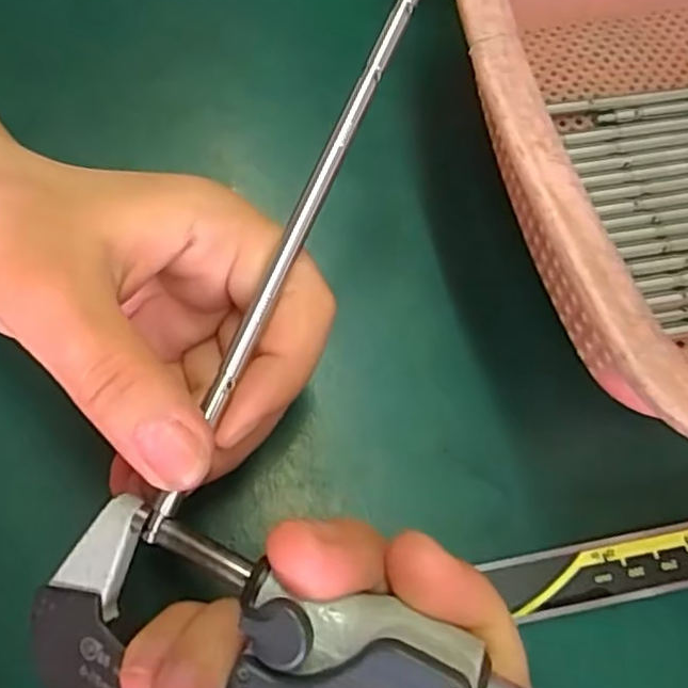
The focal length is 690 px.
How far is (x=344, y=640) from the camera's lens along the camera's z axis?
14.2 centimetres

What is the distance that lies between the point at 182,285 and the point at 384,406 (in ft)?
0.273

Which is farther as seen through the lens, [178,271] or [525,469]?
[525,469]

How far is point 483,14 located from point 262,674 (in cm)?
17.2

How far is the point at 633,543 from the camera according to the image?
0.713 ft

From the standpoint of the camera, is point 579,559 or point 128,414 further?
point 579,559

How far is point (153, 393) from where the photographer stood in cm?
15.1

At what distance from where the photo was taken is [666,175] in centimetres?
25.1

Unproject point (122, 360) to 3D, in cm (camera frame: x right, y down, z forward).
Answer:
(-4.9, 0.3, 14.9)

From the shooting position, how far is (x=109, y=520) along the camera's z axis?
0.159m

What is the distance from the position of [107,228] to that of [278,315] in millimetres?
47

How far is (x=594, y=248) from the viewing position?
0.550 ft

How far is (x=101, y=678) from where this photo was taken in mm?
159

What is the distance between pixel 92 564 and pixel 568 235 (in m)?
0.135

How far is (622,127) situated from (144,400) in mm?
205

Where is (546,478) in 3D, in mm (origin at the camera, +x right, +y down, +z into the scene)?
(63, 41, 232)

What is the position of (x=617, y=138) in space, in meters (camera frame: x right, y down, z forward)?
(0.100, -0.077, 0.255)

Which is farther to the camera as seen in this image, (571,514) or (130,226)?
(571,514)

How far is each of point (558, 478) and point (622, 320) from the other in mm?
83

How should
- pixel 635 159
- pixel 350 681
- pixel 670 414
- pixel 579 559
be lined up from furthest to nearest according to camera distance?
pixel 635 159, pixel 579 559, pixel 670 414, pixel 350 681

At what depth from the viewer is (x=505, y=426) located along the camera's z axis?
0.766 ft

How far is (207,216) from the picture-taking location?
17.0cm

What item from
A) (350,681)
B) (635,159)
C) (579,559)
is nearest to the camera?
(350,681)
